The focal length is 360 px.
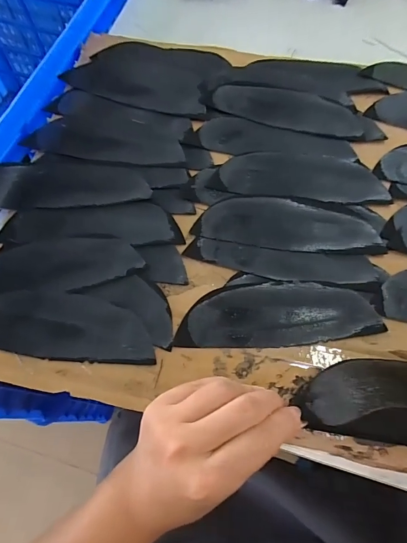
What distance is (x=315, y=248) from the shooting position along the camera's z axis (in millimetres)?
283

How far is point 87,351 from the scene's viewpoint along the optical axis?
0.256m

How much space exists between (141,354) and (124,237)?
3.71 inches

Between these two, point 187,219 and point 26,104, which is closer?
point 187,219

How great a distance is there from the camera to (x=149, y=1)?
1.382 ft

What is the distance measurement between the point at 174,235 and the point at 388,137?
0.701 feet

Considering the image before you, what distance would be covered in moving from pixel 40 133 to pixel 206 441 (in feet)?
0.982

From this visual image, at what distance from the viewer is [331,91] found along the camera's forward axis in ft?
1.128

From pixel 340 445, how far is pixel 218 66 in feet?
1.136

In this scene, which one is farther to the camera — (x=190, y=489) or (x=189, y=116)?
(x=189, y=116)

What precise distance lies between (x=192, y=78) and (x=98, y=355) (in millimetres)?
270

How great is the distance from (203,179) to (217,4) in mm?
269

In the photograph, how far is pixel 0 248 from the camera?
29.0 cm

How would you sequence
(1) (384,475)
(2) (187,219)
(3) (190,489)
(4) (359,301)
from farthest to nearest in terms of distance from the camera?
1. (2) (187,219)
2. (4) (359,301)
3. (1) (384,475)
4. (3) (190,489)

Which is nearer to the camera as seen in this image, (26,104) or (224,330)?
(224,330)

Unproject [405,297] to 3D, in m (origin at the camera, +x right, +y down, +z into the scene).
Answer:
(0.153, 0.020, 0.270)

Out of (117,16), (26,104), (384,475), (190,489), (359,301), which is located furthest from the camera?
(117,16)

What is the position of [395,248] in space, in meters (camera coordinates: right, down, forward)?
(0.152, -0.018, 0.283)

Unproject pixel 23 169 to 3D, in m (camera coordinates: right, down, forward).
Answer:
(-0.156, -0.088, 0.310)

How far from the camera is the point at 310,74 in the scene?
0.355m

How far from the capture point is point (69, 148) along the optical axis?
1.060ft

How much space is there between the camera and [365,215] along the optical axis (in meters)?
0.294

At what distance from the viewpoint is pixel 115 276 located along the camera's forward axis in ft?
0.907
